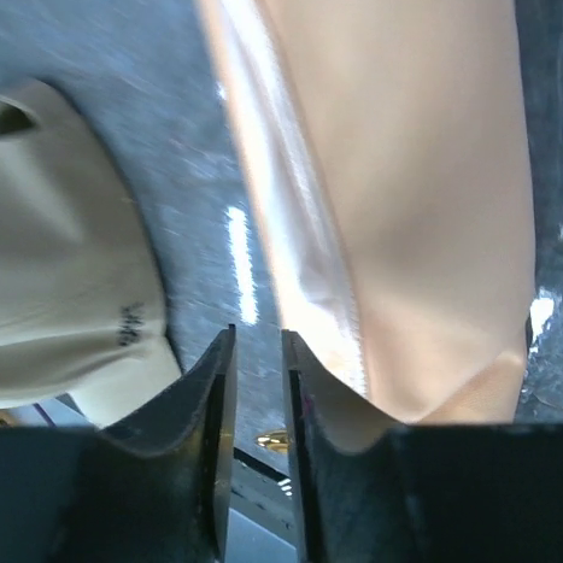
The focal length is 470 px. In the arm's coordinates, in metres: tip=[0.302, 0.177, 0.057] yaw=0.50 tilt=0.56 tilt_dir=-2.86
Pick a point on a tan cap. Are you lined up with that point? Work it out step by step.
Tan cap: at (22, 292)
Spot straight below the gripper: (292, 298)
Offset right in the image: about -0.110 m
Offset up in the image: about -0.023 m
Image right, in the arm's axes = (cos(yaw), sin(yaw)) = (cos(0.50), sin(0.50)) = (0.878, 0.479)
Image up, in the arm's axes = (-sin(yaw), cos(yaw)) = (-0.479, 0.878)
Move = offset right * image right + offset up * image up = -0.110 * (0.878, 0.479) + (-0.023) * (-0.479, 0.878) = (-0.086, -0.073) m
Target = tip + move = (0.302, 0.177) + (-0.086, -0.073) = (0.216, 0.104) m
Distance to move = sqrt((-0.086)^2 + (-0.073)^2) = 0.113 m
Lined up (within 0.02 m)? 0.113 >= 0.02, so no
